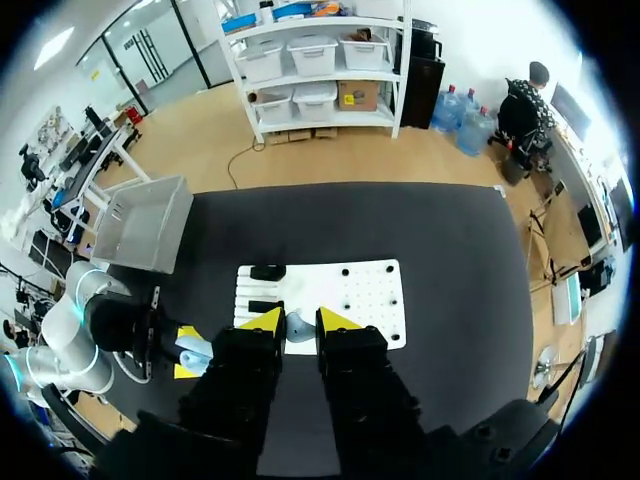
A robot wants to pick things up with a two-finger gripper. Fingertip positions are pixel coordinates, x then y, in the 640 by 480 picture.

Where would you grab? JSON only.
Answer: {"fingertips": [[269, 287], [272, 263]]}

